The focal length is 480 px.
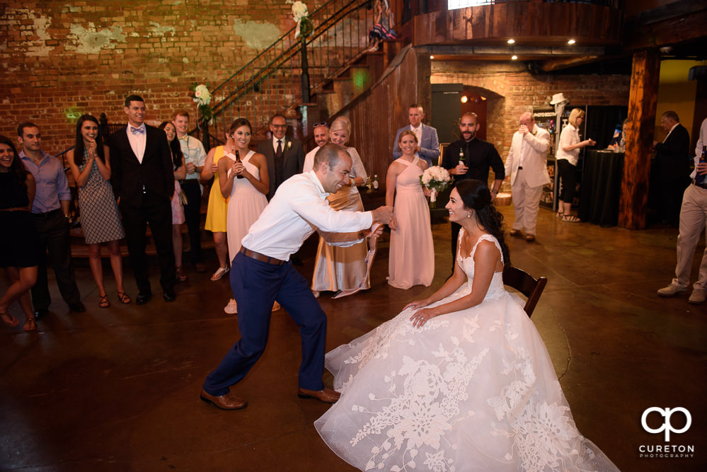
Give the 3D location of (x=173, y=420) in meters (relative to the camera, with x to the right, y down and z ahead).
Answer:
(-1.10, 1.12, 2.92)

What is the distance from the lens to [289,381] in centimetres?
334

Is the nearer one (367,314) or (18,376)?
(18,376)

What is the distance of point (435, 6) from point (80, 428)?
7015mm

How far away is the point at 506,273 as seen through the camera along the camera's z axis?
2.96 metres

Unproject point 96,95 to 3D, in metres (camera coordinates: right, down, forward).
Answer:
(-5.28, -2.88, 9.88)

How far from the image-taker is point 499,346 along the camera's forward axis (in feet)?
8.25

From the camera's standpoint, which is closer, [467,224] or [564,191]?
[467,224]

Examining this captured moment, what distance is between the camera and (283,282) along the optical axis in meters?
2.85

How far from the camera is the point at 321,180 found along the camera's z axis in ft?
8.78

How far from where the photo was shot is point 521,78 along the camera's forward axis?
10.2m

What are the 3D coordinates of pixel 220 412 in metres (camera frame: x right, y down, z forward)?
(-0.83, 1.10, 2.99)

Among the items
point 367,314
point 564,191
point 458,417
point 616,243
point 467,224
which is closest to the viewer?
point 458,417

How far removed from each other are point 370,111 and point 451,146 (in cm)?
266

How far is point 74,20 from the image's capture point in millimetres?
9617

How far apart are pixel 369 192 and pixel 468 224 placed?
4.41 metres

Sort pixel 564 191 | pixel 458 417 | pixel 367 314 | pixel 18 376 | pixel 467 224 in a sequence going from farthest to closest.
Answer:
pixel 564 191
pixel 367 314
pixel 18 376
pixel 467 224
pixel 458 417

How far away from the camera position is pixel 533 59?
945 cm

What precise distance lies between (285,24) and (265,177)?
22.5 feet

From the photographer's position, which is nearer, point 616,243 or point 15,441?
point 15,441

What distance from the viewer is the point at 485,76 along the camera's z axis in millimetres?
10094

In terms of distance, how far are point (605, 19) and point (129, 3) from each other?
8.73 m

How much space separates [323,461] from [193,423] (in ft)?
2.90
